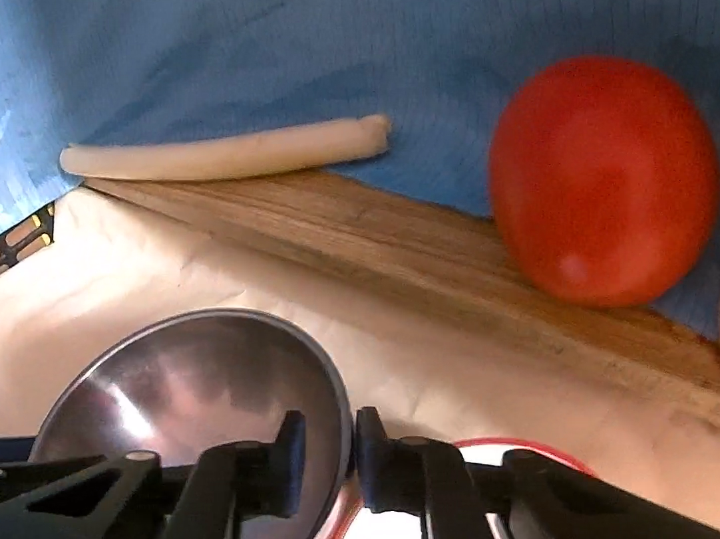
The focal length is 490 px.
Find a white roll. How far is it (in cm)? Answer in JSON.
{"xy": [222, 155], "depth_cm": 22.8}
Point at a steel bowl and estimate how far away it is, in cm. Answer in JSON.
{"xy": [203, 375], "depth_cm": 17.9}
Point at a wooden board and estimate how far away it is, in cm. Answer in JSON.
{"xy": [388, 247], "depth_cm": 17.6}
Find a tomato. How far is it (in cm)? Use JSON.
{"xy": [601, 182], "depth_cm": 10.4}
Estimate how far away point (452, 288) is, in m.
0.15
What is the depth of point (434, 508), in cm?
7.2
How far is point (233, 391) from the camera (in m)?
0.18
